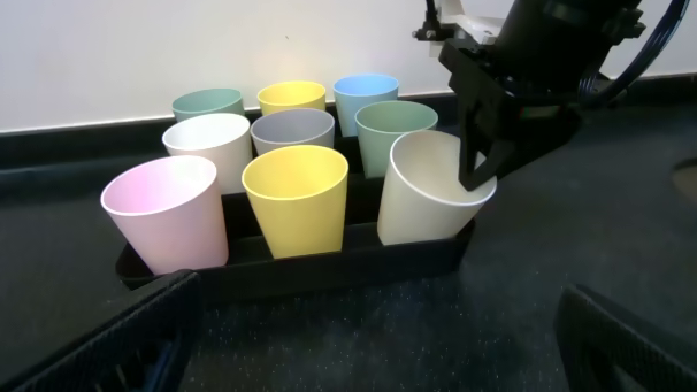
The forward distance from the fingertips along the tool axis to the black tray at <301, 273> is 14 cm.
The gripper's remaining advance to be level with the pink cup at <167, 212> is 12 cm.
To center on the pink cup at <167, 212>, the arm must translate left.
With respect to the fingers, the black tray at <301, 273> is located on the left.
